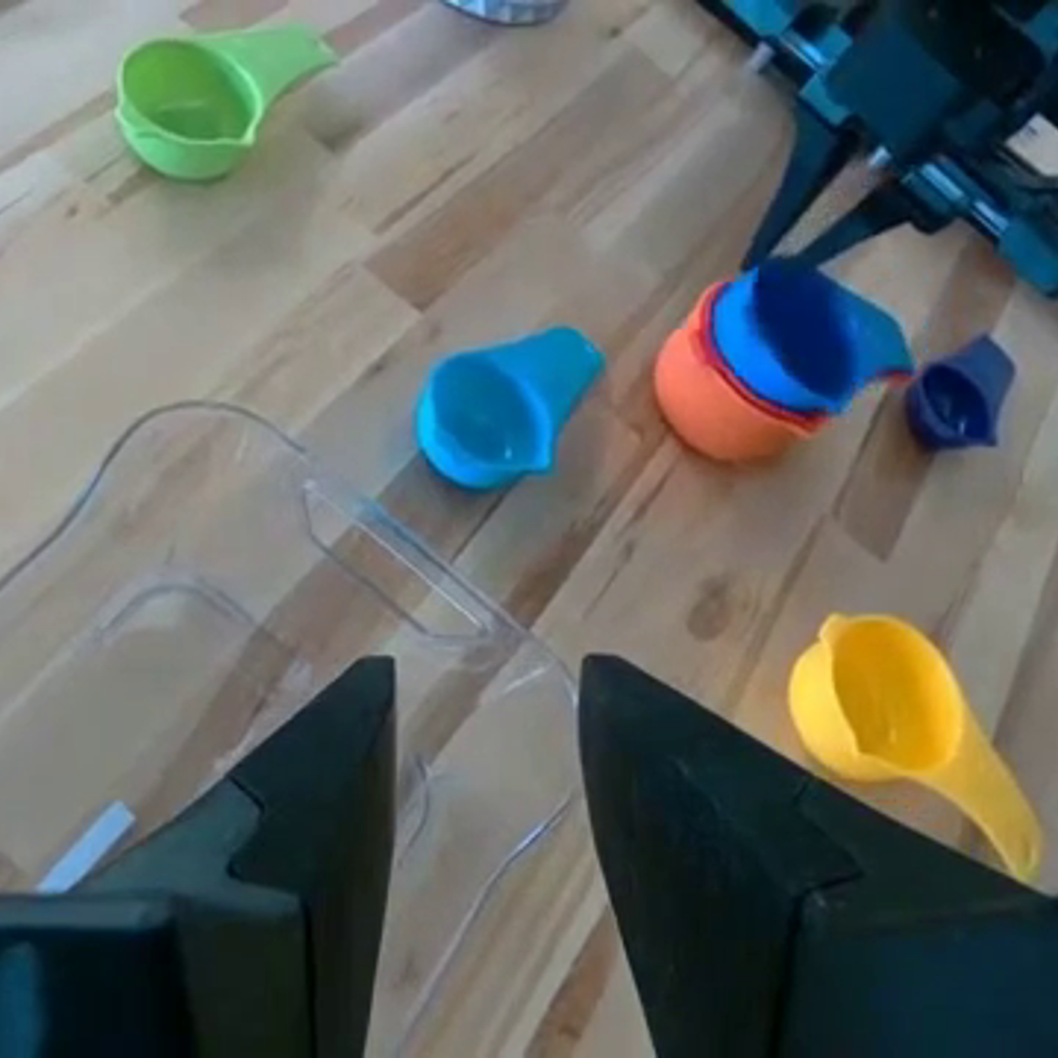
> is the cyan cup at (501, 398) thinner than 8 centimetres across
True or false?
true
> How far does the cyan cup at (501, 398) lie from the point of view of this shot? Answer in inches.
17.3 inches
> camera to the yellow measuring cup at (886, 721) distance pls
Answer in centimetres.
43.6 centimetres
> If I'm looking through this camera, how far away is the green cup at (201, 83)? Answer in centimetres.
46.1 centimetres
